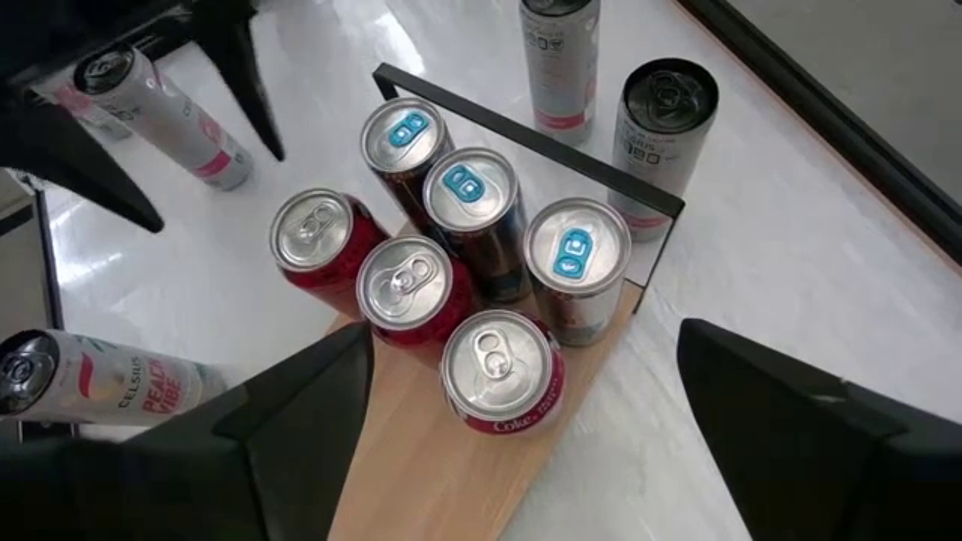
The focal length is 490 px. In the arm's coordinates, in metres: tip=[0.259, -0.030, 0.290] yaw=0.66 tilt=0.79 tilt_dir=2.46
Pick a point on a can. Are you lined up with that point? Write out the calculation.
Can: at (117, 77)
Going straight down, the gripper lands at: (579, 444)
Error right in the picture: about -0.337 m
Error up in the picture: about 0.268 m
Picture right, in the arm's axes = (cos(yaw), sin(yaw)) = (cos(0.66), sin(0.66)) = (0.790, 0.613)
Picture up, in the arm's axes = (-sin(yaw), cos(yaw)) = (-0.613, 0.790)
Move = error right * picture right + error up * picture up = -0.337 * (0.790, 0.613) + 0.268 * (-0.613, 0.790) = (-0.431, 0.005) m
Target = tip + move = (0.259, -0.030) + (-0.431, 0.005) = (-0.172, -0.025) m
Distance to move = sqrt((-0.431)^2 + 0.005^2) = 0.431 m
Lined up (within 0.02 m)? 0.431 >= 0.02, so no
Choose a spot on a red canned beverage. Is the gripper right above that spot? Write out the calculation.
Red canned beverage: at (325, 230)
Going straight down, the gripper lands at: (579, 444)
Error right in the picture: about -0.131 m
Error up in the picture: about 0.107 m
Picture right, in the arm's axes = (cos(yaw), sin(yaw)) = (cos(0.66), sin(0.66)) = (0.790, 0.613)
Picture up, in the arm's axes = (-sin(yaw), cos(yaw)) = (-0.613, 0.790)
Move = error right * picture right + error up * picture up = -0.131 * (0.790, 0.613) + 0.107 * (-0.613, 0.790) = (-0.169, 0.004) m
Target = tip + move = (0.259, -0.030) + (-0.169, 0.004) = (0.090, -0.026) m
Distance to move = sqrt((-0.169)^2 + 0.004^2) = 0.169 m
Lined up (within 0.02 m)? 0.169 >= 0.02, so no
